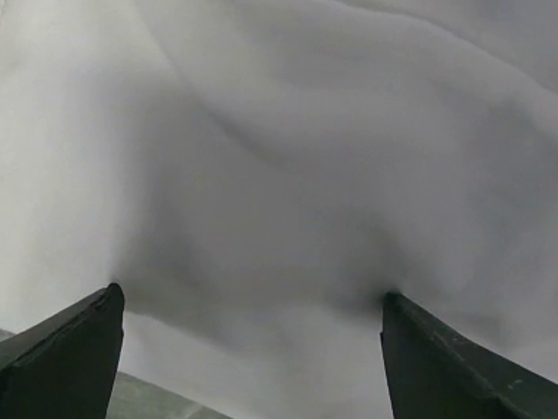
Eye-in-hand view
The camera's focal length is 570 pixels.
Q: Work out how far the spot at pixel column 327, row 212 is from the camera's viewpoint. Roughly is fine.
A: About 137 millimetres.
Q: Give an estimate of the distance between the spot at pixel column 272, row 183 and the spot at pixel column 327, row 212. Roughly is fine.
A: About 15 millimetres.
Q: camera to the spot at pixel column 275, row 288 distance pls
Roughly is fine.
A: About 152 millimetres.
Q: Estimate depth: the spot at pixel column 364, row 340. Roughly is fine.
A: About 159 millimetres.
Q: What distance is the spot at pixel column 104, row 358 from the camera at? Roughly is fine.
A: About 132 millimetres.
